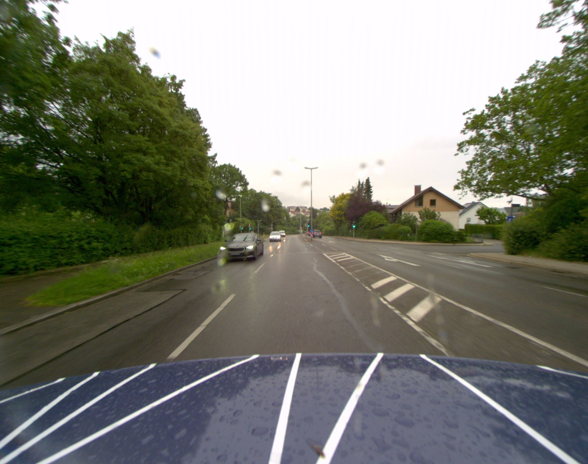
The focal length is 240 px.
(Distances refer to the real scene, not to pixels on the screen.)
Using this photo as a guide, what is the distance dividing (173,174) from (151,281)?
6137 mm

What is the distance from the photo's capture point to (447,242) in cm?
2984

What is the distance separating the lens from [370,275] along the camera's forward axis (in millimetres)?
8080

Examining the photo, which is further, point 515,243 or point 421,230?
point 421,230

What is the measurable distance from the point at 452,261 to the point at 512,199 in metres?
13.4

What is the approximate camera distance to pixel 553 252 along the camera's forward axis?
10.8 m

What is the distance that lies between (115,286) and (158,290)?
1057mm

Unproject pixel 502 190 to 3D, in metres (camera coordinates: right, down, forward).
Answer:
(16.14, -3.25, 18.31)

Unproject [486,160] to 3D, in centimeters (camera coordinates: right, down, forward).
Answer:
(1607, -594, 1974)

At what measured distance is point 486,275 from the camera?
27.1 ft

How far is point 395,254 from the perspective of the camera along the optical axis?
636 inches

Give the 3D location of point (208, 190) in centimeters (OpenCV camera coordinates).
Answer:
(-591, -286, 1689)

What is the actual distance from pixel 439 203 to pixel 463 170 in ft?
72.0

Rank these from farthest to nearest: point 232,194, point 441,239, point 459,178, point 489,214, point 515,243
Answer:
point 232,194, point 489,214, point 441,239, point 459,178, point 515,243

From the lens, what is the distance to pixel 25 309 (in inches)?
208

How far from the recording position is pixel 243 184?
7889cm

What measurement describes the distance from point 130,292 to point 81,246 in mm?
5054

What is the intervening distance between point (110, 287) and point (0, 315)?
1949 millimetres

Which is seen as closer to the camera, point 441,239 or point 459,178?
point 459,178

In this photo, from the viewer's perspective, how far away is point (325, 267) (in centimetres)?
1037

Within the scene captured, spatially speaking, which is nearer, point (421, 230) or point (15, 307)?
point (15, 307)

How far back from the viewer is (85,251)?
33.2ft

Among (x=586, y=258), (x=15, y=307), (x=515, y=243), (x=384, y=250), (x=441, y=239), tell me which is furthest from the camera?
(x=441, y=239)
